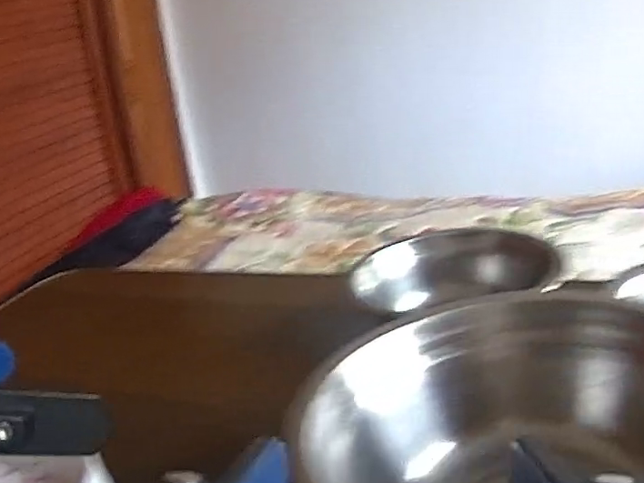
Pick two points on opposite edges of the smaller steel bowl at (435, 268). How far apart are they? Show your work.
Actual span ≈ 12.3 cm
Edge pixels: (350, 285), (554, 248)
Apparent span = √((554 - 350)² + (285 - 248)²) = 207 px
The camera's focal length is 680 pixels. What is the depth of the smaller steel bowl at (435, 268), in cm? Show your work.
Depth = focal length · actual span / apparent span = 680 · 12.3 / 207 = 40.4 cm
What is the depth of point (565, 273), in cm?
36.3
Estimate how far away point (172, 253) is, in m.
1.255
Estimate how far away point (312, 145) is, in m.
2.291
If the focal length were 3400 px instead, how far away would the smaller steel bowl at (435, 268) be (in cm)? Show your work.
Depth = focal length · actual span / apparent span = 3400 · 12.3 / 207 = 202.0 cm
